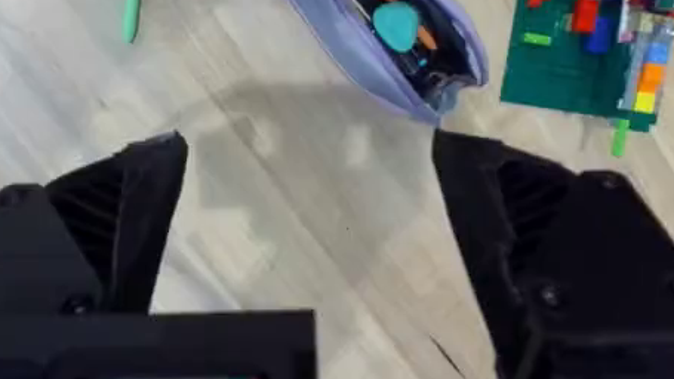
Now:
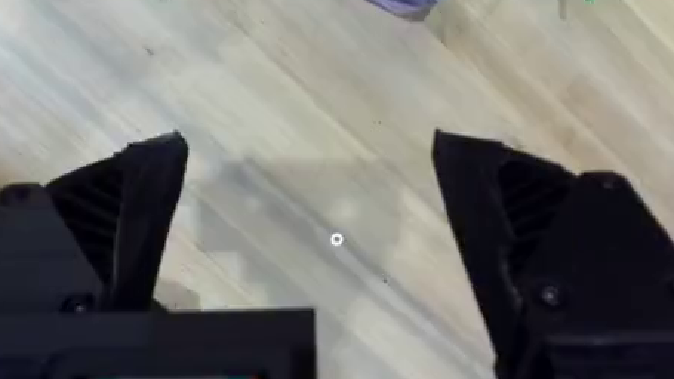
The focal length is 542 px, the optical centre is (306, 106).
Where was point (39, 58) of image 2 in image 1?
out of view
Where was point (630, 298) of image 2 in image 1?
on the gripper
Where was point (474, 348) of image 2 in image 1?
out of view
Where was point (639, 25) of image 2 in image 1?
[666, 172]
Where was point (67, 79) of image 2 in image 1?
[5, 119]
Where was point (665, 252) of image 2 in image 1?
on the gripper
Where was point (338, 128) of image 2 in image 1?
[299, 226]
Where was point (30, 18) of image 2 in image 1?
out of view
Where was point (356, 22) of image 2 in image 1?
[345, 113]
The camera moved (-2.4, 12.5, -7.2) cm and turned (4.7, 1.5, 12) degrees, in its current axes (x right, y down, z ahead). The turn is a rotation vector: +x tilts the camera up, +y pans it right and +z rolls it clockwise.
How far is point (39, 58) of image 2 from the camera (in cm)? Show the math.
Match in image 1: out of view, so can't triangulate
Estimated depth ≈ 50.4 cm
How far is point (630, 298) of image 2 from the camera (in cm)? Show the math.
Match in image 1: it moves with the camera, so can't triangulate
Estimated depth ≈ 10.9 cm
